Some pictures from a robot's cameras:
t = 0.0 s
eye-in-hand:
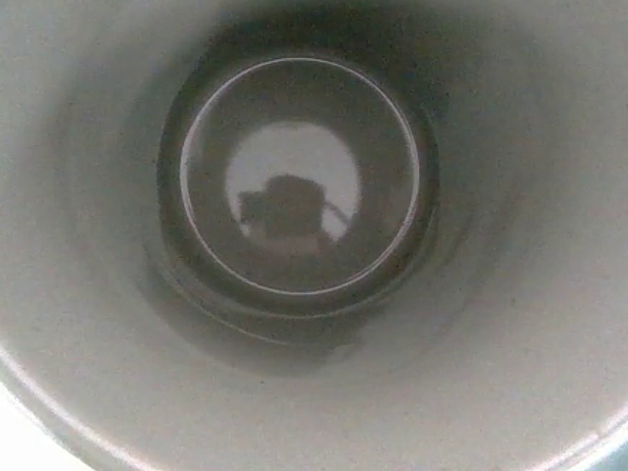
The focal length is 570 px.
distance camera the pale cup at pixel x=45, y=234 7.5 centimetres
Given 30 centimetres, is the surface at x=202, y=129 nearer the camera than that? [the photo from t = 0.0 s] Yes
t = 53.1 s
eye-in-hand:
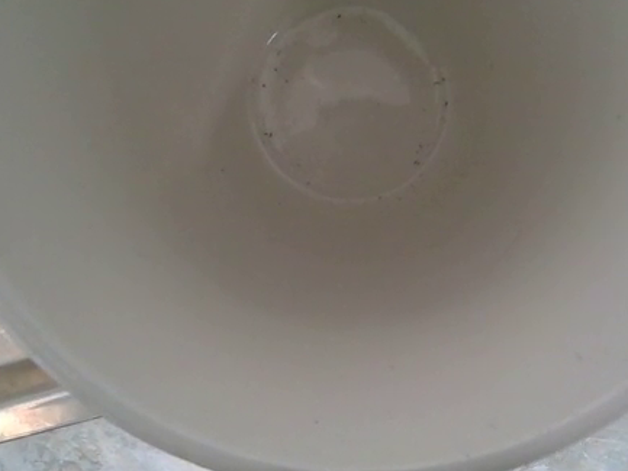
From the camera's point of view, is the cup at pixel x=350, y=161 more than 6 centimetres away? Yes
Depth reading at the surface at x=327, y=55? 12.9 centimetres
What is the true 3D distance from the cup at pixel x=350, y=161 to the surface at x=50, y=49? 7.4 centimetres
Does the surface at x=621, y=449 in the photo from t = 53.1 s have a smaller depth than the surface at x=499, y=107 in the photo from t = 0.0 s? No
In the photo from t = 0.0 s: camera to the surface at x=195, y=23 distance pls 11.2 centimetres
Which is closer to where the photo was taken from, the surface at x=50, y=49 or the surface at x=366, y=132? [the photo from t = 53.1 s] The surface at x=50, y=49
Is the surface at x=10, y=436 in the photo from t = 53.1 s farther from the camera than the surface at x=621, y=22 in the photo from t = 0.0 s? Yes
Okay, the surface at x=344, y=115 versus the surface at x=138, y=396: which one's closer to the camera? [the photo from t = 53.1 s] The surface at x=138, y=396
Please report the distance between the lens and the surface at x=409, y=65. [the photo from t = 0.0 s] 13.3 centimetres
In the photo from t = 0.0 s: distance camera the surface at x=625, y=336 6.1 centimetres
